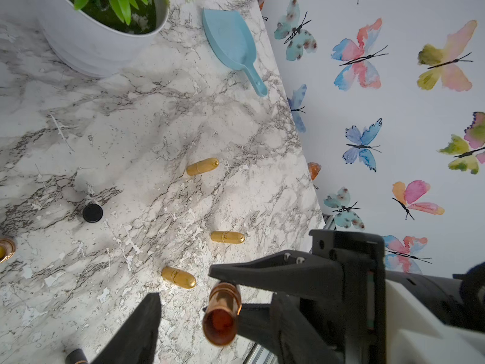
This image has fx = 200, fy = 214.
Query: Verify: TCP axis passes within 50 mm of the lipstick at <222, 315>.
Result: Yep.
Query: What's the forward offset of the lipstick at <222, 315> from the fingertips along the tool axis in mm? Roughly is fine. Digits only.
Result: 10
